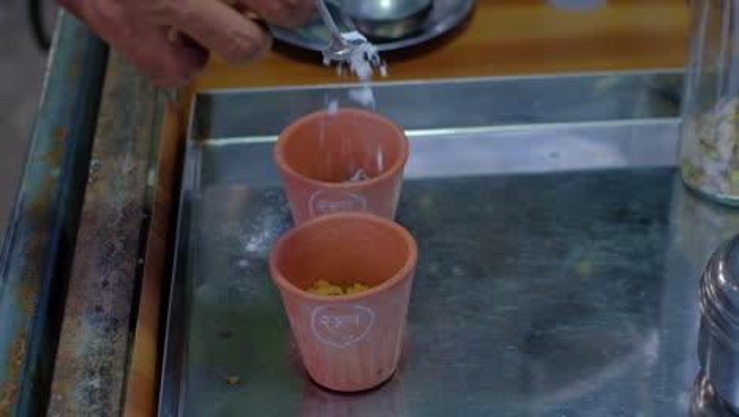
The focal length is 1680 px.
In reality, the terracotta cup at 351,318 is 6.9cm wide.
